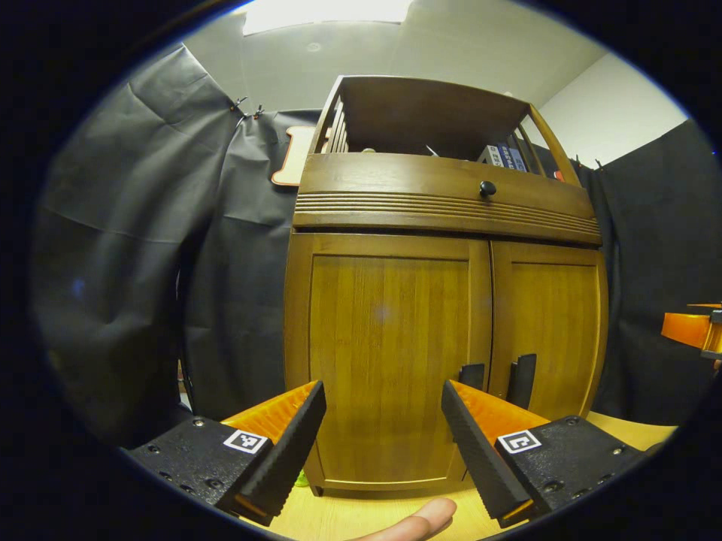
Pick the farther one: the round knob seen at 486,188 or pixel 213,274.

Pixel 213,274.

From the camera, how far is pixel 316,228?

About 294 mm.

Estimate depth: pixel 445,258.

About 282 mm.

